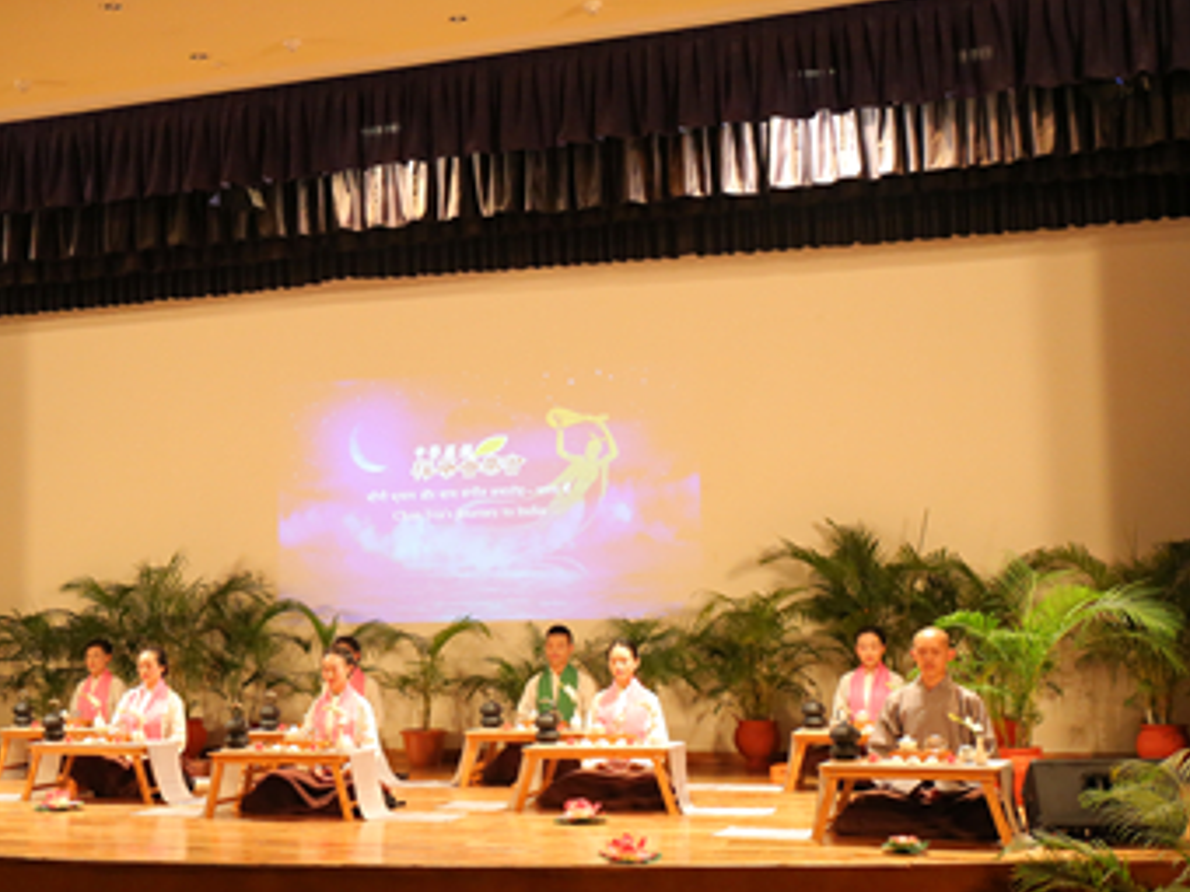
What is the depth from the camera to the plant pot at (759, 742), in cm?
1003.9
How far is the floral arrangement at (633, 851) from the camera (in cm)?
561.7
